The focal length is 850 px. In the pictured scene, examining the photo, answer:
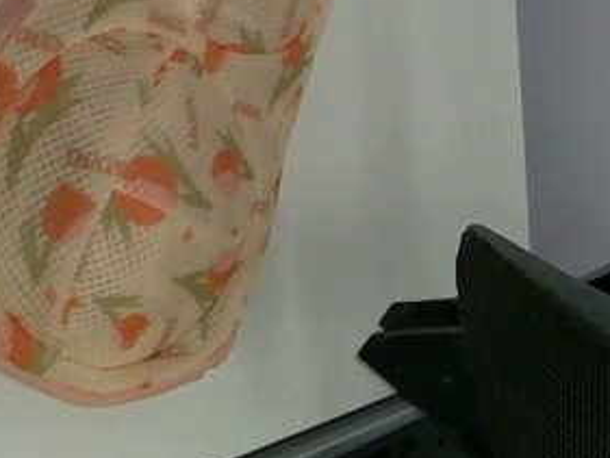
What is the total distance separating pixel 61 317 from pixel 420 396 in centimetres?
13.3

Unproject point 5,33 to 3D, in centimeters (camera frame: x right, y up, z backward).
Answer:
(-11.0, 7.2, -29.8)

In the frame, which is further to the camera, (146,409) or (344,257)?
(344,257)

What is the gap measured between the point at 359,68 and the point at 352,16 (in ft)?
0.10

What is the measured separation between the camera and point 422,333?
31.2 cm

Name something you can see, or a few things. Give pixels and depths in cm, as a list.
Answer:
- bag (142, 98): 32.7 cm

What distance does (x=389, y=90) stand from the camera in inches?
21.77

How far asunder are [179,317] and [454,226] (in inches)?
11.94

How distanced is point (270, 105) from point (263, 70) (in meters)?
0.02

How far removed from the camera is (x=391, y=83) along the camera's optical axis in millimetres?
555

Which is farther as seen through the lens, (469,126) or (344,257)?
(469,126)

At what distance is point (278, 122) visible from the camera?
424 mm

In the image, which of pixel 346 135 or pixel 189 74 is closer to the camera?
pixel 189 74

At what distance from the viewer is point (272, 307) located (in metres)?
0.46

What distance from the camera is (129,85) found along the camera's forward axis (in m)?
0.32

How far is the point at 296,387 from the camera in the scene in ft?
1.56

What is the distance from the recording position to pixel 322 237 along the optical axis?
19.44 inches

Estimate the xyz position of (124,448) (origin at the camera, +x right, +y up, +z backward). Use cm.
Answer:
(-8.0, -9.6, -37.8)
